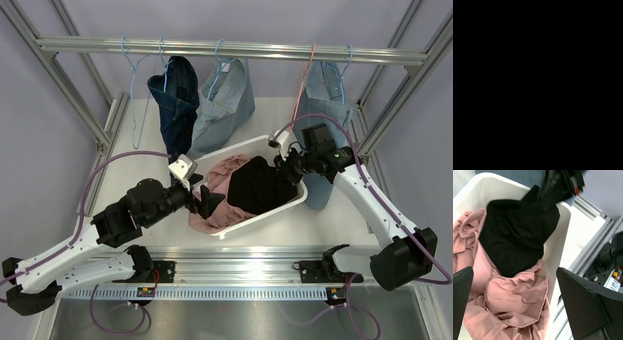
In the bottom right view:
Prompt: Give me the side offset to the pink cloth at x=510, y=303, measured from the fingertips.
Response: left by 1.3 centimeters

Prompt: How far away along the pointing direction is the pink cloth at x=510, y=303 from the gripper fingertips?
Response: roughly 2.7 centimeters

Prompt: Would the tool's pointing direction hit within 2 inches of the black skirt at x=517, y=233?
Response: no

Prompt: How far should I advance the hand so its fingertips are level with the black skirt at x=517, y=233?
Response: roughly 17.1 centimeters

